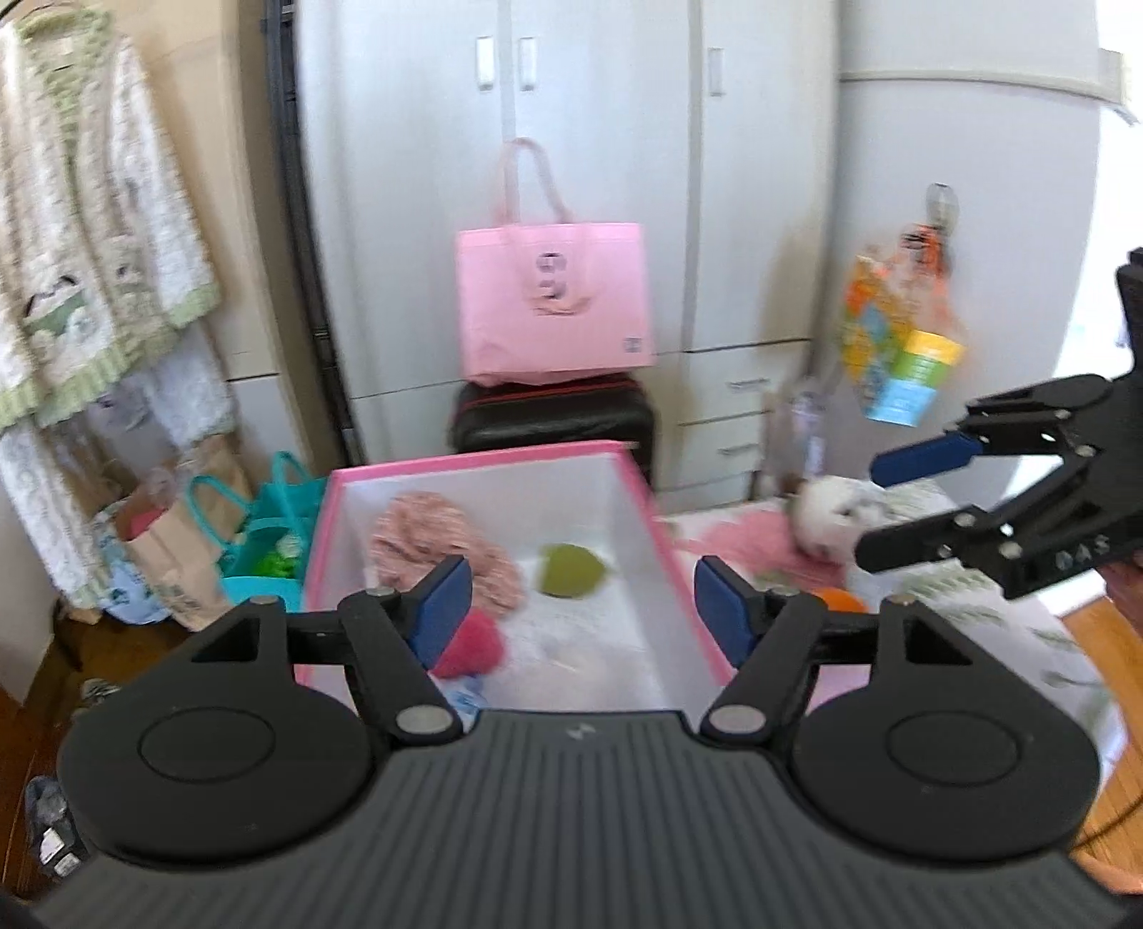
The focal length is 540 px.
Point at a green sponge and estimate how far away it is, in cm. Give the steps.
Pixel: (567, 569)
Edges: (540, 566), (606, 578)
Size in pixels = sqrt((606 - 540)^2 + (578 - 566)^2) = 67 px
Actual size ≈ 5.2 cm
Depth = focal length * actual size / size in pixels = 540 * 5.2 / 67 = 41.9 cm
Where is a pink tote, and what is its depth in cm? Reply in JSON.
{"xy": [553, 301], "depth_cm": 85.7}
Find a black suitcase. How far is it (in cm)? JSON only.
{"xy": [553, 422], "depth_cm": 87.0}
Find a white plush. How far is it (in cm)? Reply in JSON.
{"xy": [832, 512], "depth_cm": 38.9}
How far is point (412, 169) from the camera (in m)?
0.781
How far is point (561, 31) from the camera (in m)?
0.705
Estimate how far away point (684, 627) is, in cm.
27.4
